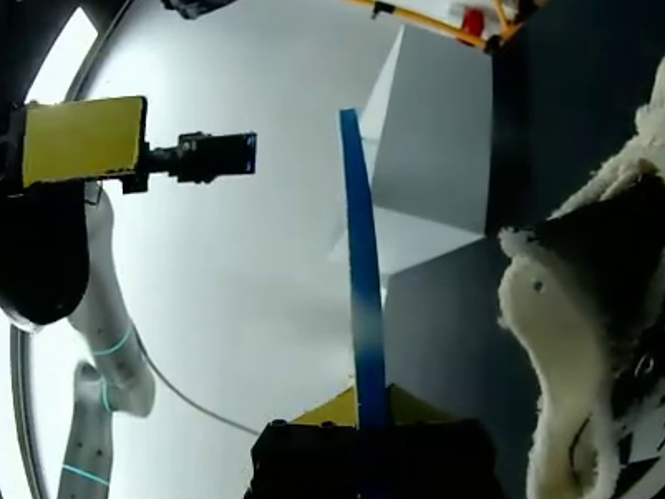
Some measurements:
distance from the surface at x=553, y=393 to the surface at x=577, y=236 is roughly 3.9 in
Of the two, the surface at x=577, y=236 and the surface at x=118, y=208, the one nearest the camera is the surface at x=577, y=236.
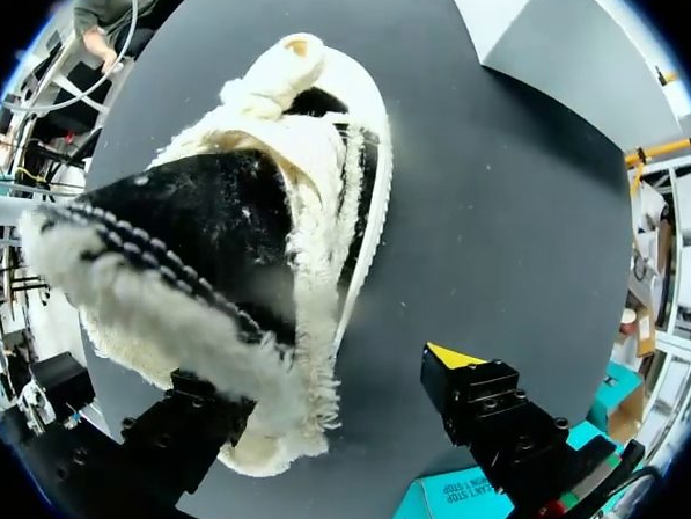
distance from the surface at x=443, y=102 to the surface at x=495, y=319 is roughly 6.5 in
